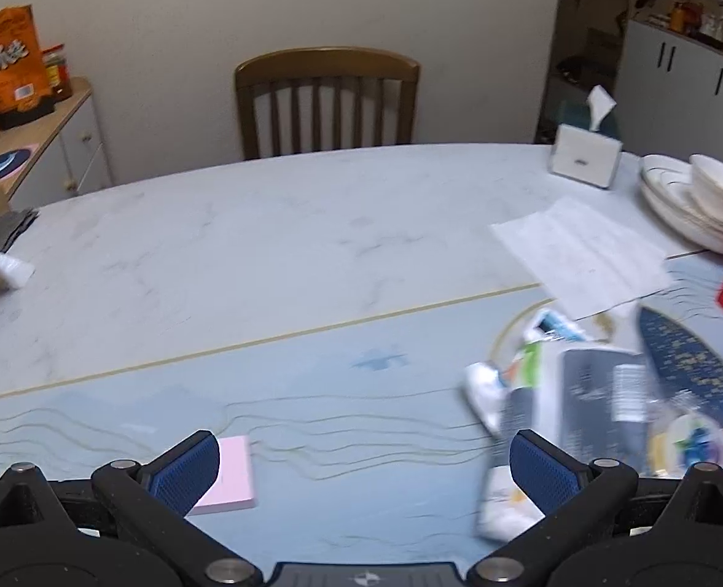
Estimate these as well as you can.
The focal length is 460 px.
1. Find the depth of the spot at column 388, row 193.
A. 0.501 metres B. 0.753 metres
A
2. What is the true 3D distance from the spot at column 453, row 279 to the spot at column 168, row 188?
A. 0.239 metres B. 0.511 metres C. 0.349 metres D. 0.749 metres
C
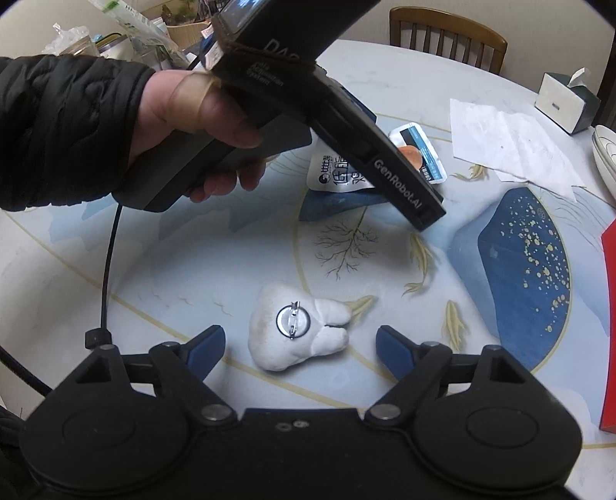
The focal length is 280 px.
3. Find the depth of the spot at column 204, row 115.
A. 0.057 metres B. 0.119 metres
B
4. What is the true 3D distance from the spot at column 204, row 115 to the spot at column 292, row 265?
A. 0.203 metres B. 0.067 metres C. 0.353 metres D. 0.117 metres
D
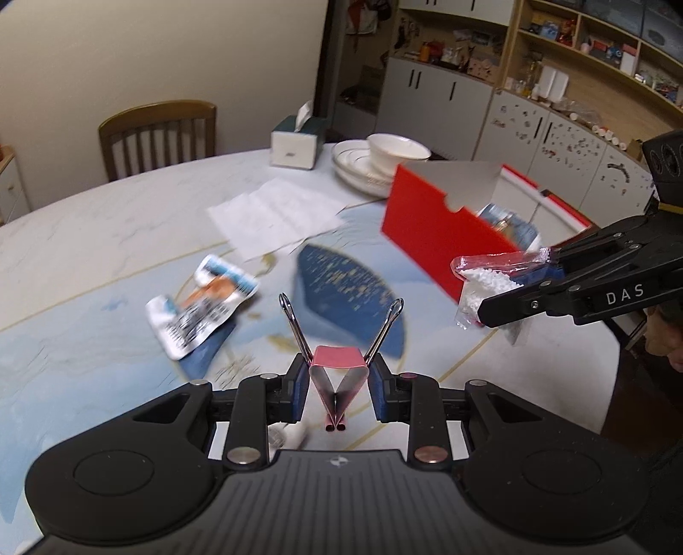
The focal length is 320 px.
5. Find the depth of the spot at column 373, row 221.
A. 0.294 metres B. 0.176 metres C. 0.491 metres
C
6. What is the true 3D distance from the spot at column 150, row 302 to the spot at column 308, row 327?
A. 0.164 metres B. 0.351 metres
A
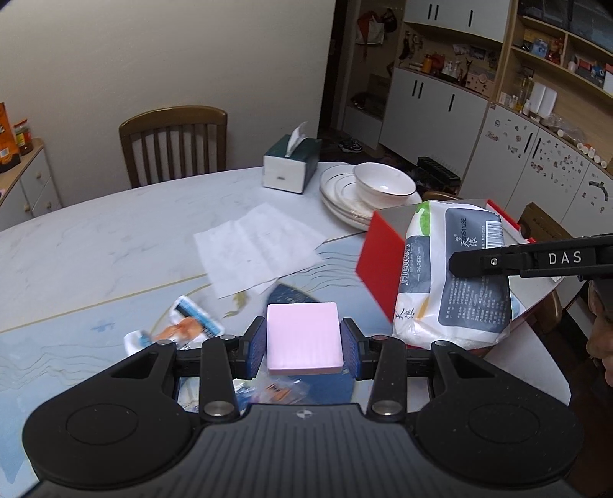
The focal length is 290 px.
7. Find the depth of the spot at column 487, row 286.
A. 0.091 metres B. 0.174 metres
B
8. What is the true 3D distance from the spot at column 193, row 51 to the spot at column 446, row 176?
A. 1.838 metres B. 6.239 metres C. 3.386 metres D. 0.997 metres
A
